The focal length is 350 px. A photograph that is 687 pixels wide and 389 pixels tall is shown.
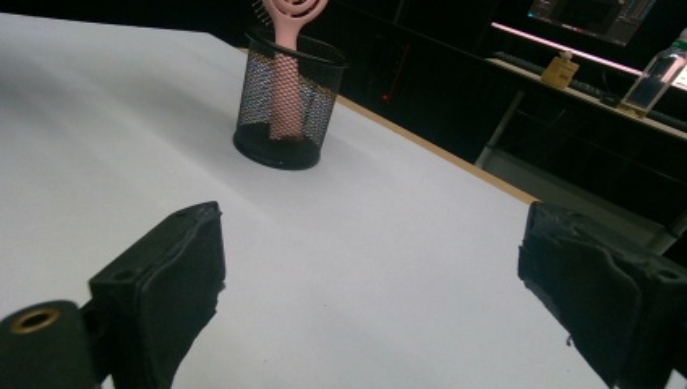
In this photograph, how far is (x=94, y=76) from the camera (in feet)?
1.128

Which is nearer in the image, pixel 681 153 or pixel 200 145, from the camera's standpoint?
pixel 200 145

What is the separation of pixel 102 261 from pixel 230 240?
2.61 inches

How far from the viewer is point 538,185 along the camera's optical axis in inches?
63.84

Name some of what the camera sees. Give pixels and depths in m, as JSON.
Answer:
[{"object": "cup", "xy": [284, 104], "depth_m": 0.279}]

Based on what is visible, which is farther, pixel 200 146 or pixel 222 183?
pixel 200 146

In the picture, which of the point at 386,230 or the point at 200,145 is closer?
the point at 386,230

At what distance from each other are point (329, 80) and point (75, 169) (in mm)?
187

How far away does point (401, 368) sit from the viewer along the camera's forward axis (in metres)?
0.177

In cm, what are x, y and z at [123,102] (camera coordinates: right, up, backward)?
(-20.0, 8.3, -32.0)

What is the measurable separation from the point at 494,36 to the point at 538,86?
610 millimetres

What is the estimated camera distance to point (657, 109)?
1304 millimetres

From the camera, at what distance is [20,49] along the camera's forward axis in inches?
13.44

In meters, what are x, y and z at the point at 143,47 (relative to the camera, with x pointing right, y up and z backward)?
(-0.262, 0.192, -0.459)

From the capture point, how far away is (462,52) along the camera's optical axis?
1074 mm

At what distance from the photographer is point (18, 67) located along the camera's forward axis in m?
0.313

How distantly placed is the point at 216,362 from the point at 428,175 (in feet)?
0.995

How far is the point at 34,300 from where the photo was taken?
15.0 centimetres
